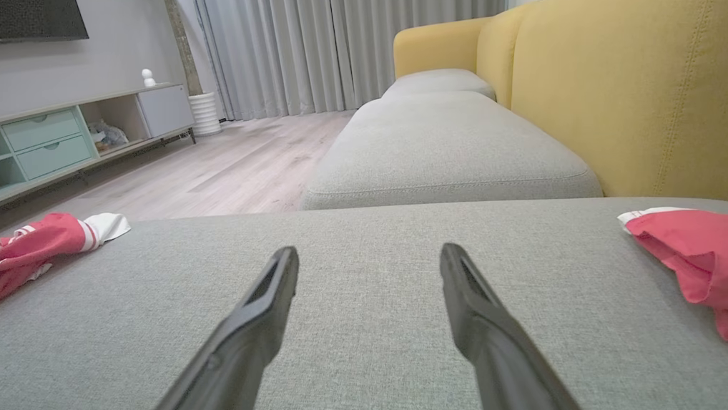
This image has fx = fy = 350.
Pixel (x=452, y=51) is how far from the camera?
8.4 ft.
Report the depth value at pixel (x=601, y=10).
2.2 ft.
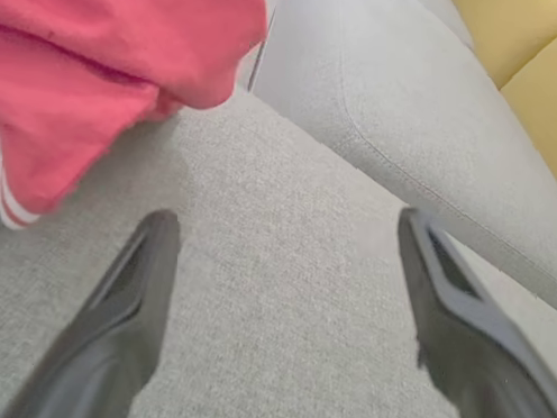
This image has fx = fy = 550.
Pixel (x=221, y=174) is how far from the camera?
1.0 ft.
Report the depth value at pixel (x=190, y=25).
0.6 ft.
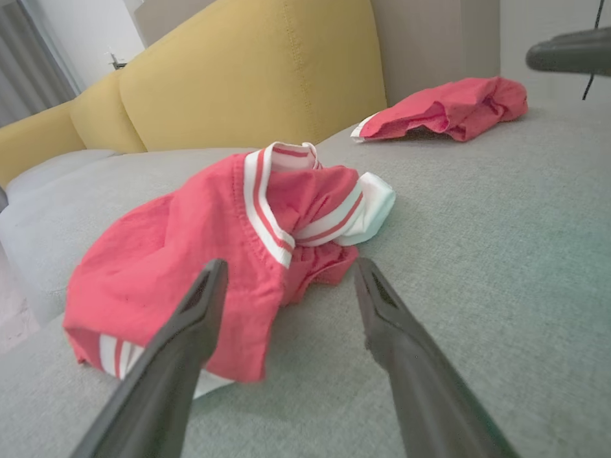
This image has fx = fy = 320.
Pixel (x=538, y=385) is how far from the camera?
0.5 ft.
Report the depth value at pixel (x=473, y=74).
2.5 ft.
